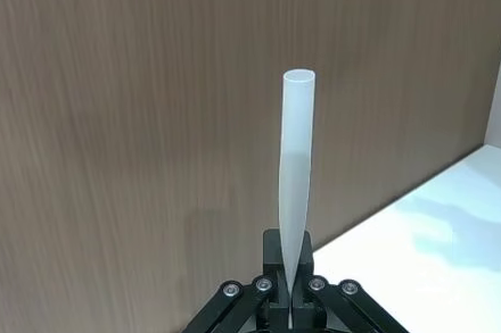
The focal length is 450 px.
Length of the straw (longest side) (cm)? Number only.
7

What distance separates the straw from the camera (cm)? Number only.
14

